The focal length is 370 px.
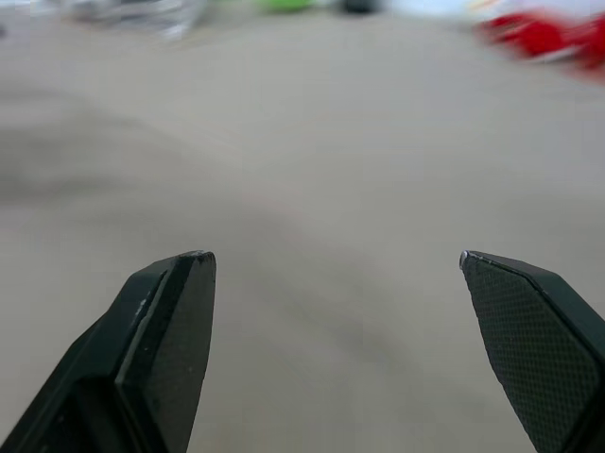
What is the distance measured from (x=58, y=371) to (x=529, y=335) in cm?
8.3

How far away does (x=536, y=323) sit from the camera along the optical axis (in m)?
0.070

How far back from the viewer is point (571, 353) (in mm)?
61

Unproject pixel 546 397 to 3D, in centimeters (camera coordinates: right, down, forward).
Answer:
(4.4, 3.1, 6.7)

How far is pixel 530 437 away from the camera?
0.072m

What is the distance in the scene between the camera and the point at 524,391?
74 millimetres

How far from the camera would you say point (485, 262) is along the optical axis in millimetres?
90

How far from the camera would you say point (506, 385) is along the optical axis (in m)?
0.081

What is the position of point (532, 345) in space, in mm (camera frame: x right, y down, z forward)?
(44, 23, 71)

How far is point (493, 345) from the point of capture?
87 mm

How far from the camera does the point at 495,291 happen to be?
0.280 feet

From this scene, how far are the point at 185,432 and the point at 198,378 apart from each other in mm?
12

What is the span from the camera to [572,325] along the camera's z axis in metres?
0.062

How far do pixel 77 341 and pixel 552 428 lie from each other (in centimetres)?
8.3

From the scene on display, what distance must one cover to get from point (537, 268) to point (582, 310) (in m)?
0.015

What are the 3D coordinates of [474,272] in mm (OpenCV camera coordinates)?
(44, 11, 96)
